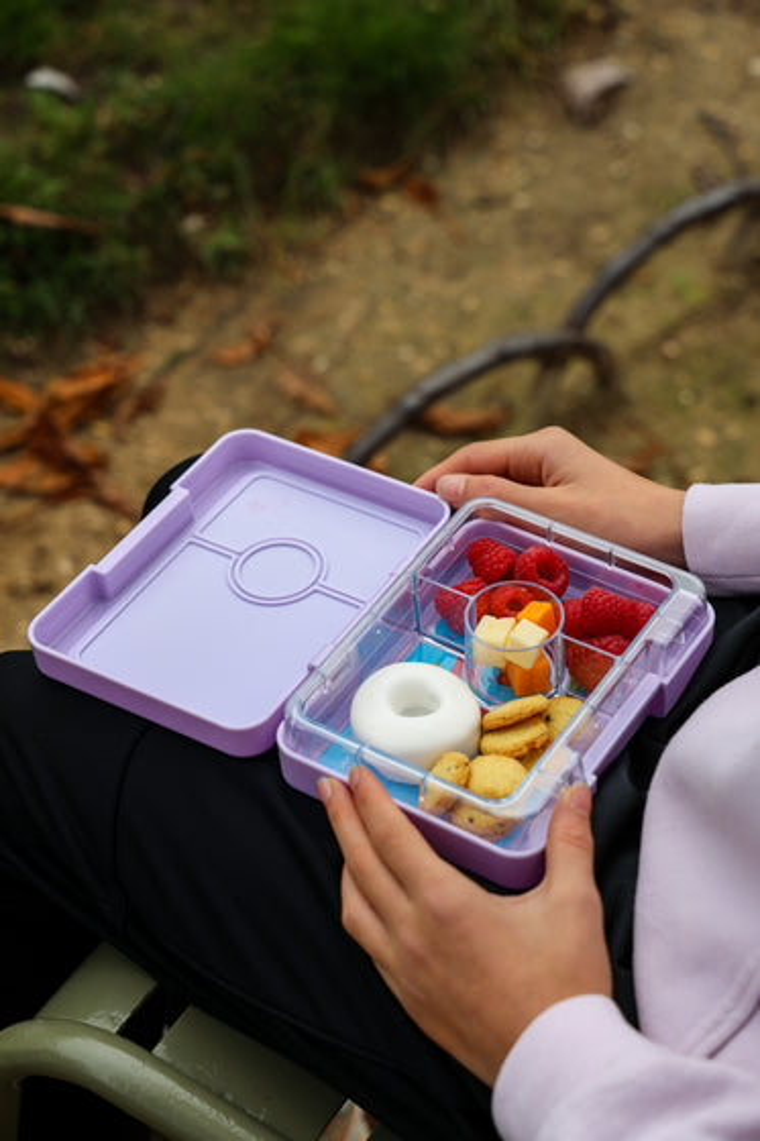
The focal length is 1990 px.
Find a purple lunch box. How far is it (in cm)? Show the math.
Pixel: (341, 614)
Edges: (78, 577), (683, 687)
Apparent span = √((683 − 78)² + (687 − 577)²) = 615 px
True span ≈ 26.9 cm
Depth = focal length × true span / apparent span = 1990 × 26.9 / 615 = 87.0 cm
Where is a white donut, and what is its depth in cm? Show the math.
Pixel: (416, 714)
Edges: (351, 703), (479, 722)
Apparent span = √((479 − 351)² + (722 − 703)²) = 129 px
True span ≈ 5.3 cm
Depth = focal length × true span / apparent span = 1990 × 5.3 / 129 = 81.8 cm
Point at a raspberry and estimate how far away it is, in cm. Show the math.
Pixel: (614, 614)
Edges: (583, 610), (648, 618)
Apparent span = √((648 − 583)² + (618 − 610)²) = 65 px
True span ≈ 2.8 cm
Depth = focal length × true span / apparent span = 1990 × 2.8 / 65 = 85.7 cm
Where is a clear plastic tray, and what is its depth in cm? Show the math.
Pixel: (441, 646)
Edges: (290, 781), (701, 593)
Apparent span = √((701 − 290)² + (781 − 593)²) = 452 px
True span ≈ 18.8 cm
Depth = focal length × true span / apparent span = 1990 × 18.8 / 452 = 82.8 cm
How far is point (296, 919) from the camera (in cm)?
78.6
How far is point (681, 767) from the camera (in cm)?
76.6
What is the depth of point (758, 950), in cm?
73.3
